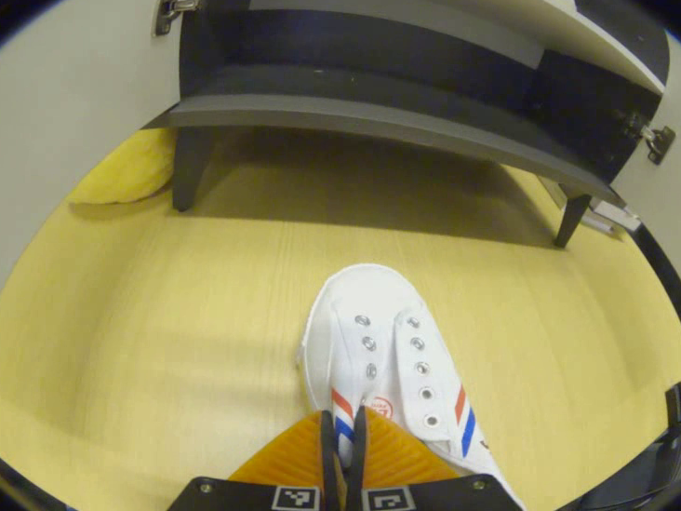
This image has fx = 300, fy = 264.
Query: How far away does the spot at (498, 246) sit from the point where this was shot?
Result: Roughly 11.5 inches
Query: How far away does the spot at (300, 336) sit from the point where this was shot?
Result: Roughly 7.9 inches
Query: How far away does the spot at (567, 321) sit from the point where this was shot?
Result: Roughly 9.2 inches
Query: How far away does the spot at (161, 356) sit from the point where this was shot?
Result: Roughly 6.7 inches
